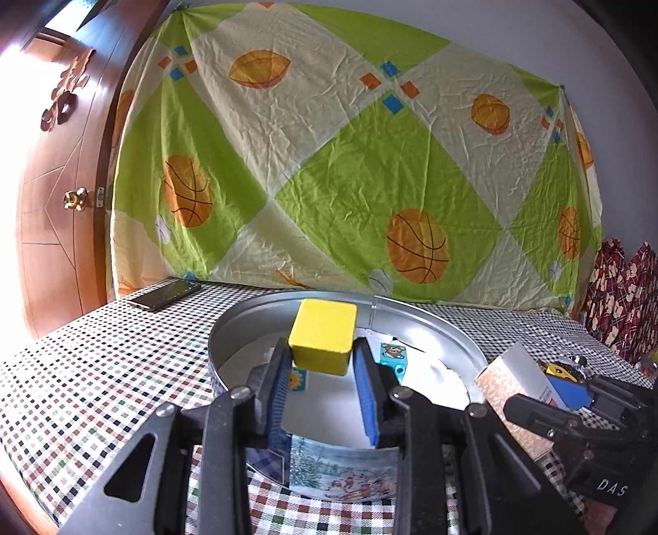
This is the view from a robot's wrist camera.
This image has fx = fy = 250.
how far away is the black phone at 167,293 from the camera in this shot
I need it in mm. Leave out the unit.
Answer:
425
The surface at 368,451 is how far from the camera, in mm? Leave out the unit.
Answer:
100
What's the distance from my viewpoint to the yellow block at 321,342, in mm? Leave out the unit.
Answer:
110
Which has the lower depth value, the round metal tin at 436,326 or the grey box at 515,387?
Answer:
grey box
